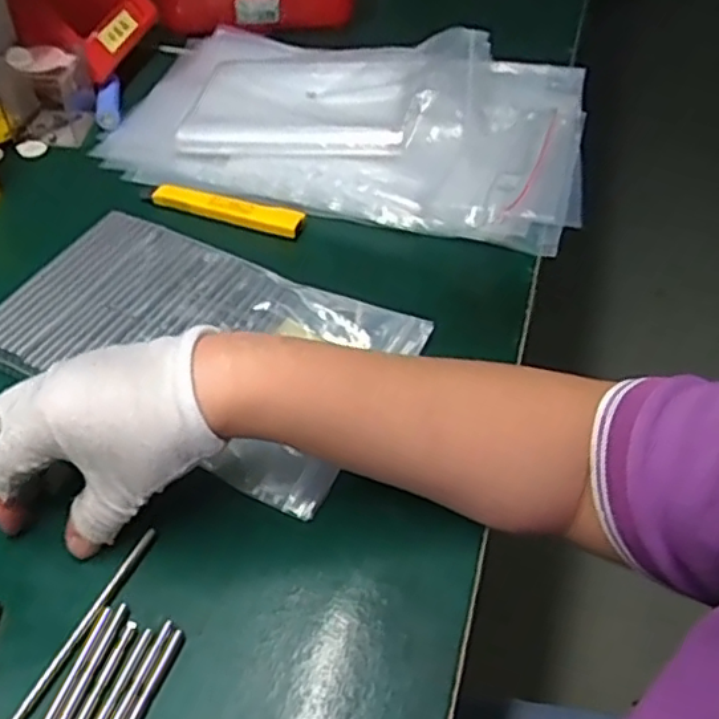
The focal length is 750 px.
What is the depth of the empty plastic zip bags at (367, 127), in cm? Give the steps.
Opposite edges: (103, 139), (580, 224)
True size ≈ 38.3 cm
Size in pixels = √((580 − 103)² + (224 − 139)²) = 485 px
Depth = focal length × true size / size in pixels = 750 × 38.3 / 485 = 59.2 cm
